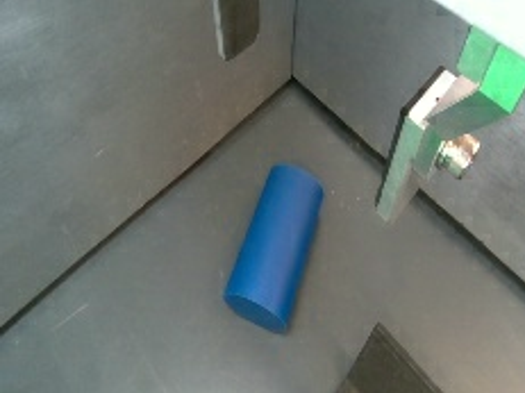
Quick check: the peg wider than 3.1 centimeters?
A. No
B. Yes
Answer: B. Yes
